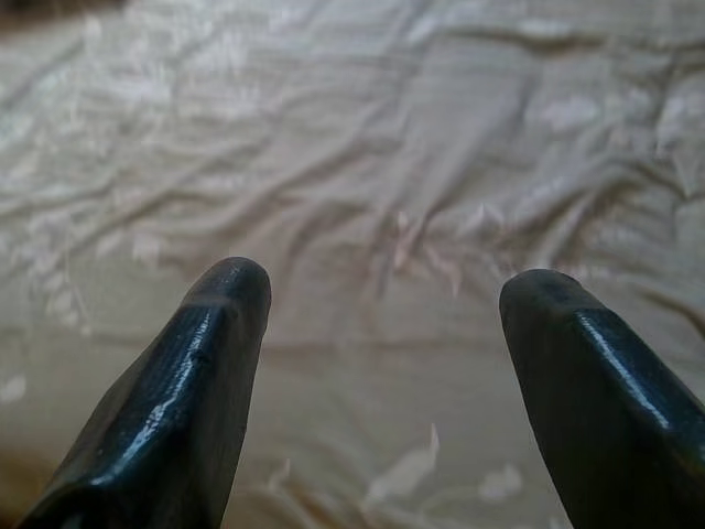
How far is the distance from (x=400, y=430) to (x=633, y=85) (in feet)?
1.58

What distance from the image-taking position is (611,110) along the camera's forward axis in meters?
0.49

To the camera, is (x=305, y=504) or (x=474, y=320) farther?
(x=474, y=320)

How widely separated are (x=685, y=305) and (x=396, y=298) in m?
0.24

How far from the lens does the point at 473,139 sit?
0.47 metres

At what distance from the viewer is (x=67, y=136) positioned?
0.50 metres

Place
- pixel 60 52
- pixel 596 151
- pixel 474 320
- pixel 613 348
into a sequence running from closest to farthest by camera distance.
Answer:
pixel 613 348
pixel 474 320
pixel 596 151
pixel 60 52

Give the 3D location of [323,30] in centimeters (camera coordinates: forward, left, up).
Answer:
(59.1, 4.5, 32.0)

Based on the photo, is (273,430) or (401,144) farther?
(401,144)

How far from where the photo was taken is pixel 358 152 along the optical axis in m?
0.47

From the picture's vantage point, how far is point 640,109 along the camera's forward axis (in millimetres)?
487

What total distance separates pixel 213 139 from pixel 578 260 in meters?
0.40

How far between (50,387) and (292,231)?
24.0 cm

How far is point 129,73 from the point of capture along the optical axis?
0.56 meters

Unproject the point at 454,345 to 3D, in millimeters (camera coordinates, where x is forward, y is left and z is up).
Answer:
(355, -80, -66)

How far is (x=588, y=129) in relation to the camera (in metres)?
0.48

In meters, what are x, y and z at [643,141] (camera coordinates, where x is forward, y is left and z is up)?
(0.462, -0.308, 0.132)

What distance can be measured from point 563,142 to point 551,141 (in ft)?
0.04

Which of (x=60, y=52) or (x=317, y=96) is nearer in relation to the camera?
(x=317, y=96)

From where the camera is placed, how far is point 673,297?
1.202 ft

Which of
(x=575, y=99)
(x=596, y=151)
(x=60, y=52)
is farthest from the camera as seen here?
(x=60, y=52)

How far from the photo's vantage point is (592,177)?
0.43m

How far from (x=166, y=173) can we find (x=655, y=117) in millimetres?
543
